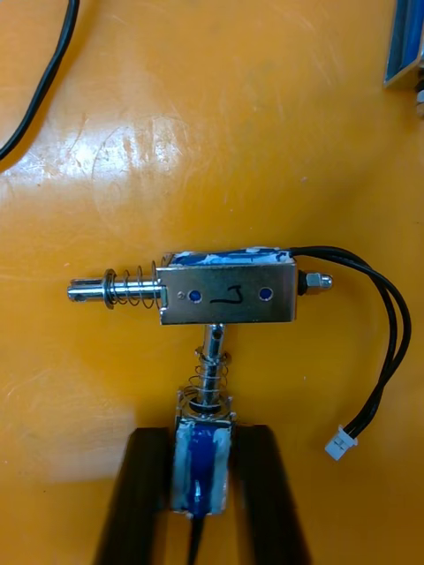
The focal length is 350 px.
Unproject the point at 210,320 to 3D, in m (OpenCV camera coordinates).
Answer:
(0.002, 0.010, 0.076)

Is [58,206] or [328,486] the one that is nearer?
[58,206]

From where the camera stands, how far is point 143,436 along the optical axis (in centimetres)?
9.4

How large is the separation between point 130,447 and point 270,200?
0.239 ft

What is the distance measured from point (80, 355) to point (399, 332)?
0.09m

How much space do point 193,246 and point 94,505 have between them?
0.288 feet

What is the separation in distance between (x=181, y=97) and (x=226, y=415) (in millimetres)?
79

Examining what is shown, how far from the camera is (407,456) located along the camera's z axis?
0.10 meters

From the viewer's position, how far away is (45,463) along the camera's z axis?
0.10 m

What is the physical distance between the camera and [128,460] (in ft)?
0.28

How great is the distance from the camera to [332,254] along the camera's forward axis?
80 millimetres

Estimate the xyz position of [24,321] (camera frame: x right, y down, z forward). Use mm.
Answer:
(-48, 13, 92)

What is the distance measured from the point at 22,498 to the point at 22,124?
0.358 ft

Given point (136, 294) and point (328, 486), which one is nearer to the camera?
point (136, 294)

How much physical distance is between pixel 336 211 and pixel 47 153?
0.233ft

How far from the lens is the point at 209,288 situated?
0.07m

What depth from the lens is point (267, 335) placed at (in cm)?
9.3

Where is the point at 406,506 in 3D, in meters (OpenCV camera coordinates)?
(0.063, 0.072, 0.107)

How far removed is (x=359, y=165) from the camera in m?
0.08

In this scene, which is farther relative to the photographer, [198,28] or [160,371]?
[160,371]

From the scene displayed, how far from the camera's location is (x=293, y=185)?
83 millimetres
